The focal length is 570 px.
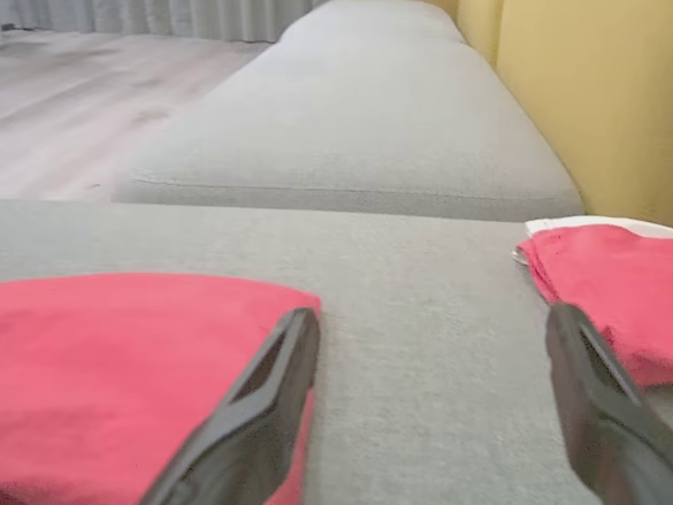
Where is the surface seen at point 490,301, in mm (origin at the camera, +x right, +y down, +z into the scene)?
(93, 30, 334)

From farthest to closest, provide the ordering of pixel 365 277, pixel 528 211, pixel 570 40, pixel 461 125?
pixel 570 40, pixel 461 125, pixel 528 211, pixel 365 277

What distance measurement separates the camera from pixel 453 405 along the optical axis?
0.843ft

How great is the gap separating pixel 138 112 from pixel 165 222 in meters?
1.898

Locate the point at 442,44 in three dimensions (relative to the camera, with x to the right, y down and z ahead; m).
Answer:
(0.268, -0.526, 1.429)

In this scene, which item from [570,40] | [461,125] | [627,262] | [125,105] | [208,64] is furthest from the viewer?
[208,64]

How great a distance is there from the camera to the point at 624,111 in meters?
0.605

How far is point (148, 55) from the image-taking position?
319.4 centimetres

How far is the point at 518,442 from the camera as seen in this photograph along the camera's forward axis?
0.777 ft

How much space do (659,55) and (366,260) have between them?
1.324 feet

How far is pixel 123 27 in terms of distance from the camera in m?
3.774

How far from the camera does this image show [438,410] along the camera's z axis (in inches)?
10.02

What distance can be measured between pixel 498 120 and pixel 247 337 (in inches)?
25.34

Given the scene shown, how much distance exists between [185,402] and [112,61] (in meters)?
3.170

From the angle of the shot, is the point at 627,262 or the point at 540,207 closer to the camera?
the point at 627,262

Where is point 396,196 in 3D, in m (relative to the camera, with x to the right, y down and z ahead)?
(0.066, -0.062, 0.620)

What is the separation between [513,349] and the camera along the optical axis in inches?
11.51

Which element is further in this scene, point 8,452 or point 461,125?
point 461,125

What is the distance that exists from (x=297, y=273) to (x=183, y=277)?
82mm

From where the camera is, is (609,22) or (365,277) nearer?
(365,277)

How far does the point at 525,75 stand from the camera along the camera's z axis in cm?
114.7

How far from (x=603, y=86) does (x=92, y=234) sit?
59.5 centimetres

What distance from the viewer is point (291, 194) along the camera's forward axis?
63.1 cm
